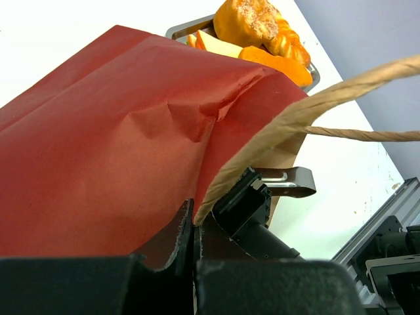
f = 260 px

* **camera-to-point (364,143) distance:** 25.7 in
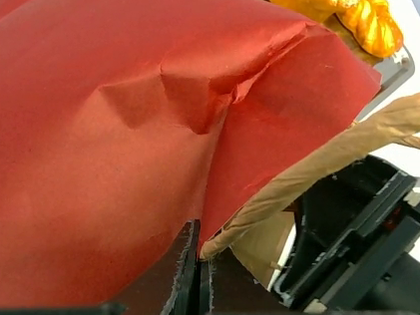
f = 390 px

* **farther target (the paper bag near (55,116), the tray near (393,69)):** the tray
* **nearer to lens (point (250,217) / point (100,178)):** point (250,217)
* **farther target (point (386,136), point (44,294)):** point (44,294)
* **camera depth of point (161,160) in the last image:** 7.1 in
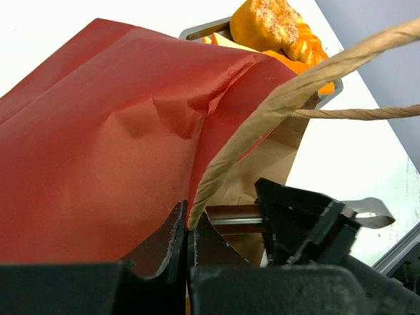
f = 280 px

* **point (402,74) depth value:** 26.9 in
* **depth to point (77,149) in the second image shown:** 7.0 in
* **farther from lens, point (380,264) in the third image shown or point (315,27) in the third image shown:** point (315,27) in the third image shown
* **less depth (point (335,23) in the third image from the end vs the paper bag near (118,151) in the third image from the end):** the paper bag near (118,151) in the third image from the end
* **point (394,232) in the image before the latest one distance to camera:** 7.7 in
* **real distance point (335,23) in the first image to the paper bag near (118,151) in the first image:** 31.0 in
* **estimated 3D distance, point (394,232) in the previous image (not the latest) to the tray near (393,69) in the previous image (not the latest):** 19.5 in
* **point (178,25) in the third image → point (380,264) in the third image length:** 22.3 in
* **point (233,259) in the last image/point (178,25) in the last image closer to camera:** point (233,259) in the last image
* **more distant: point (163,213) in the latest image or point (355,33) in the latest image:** point (355,33) in the latest image
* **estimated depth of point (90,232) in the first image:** 6.3 in
